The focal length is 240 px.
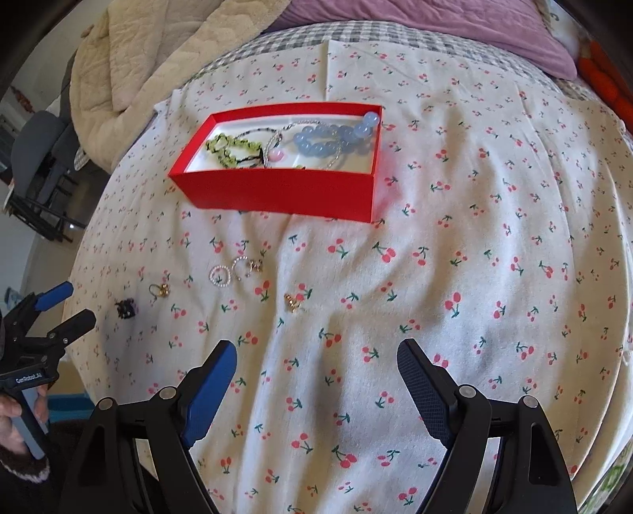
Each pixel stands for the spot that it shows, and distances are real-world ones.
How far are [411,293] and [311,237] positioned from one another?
8.8 cm

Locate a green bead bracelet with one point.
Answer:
[228, 148]

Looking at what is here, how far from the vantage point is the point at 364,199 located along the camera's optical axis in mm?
165

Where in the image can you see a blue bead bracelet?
(328, 138)

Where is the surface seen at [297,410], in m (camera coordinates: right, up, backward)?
(-0.014, -0.094, -0.156)

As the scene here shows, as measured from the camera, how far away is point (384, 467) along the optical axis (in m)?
0.124

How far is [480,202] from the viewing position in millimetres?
169

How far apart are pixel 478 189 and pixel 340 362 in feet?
0.617

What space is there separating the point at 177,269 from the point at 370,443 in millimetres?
222

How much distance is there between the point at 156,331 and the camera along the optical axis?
0.646ft

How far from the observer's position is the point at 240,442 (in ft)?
0.499

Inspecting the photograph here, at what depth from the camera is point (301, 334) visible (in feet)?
0.577

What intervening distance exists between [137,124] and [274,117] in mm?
450

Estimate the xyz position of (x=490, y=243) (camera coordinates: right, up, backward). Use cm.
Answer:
(13.6, 2.7, -15.6)

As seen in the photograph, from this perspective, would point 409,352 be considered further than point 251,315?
No

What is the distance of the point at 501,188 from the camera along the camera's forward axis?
165 mm

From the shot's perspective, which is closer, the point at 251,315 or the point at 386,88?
the point at 251,315

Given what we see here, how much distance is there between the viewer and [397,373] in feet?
0.490

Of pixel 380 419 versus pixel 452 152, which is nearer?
pixel 380 419
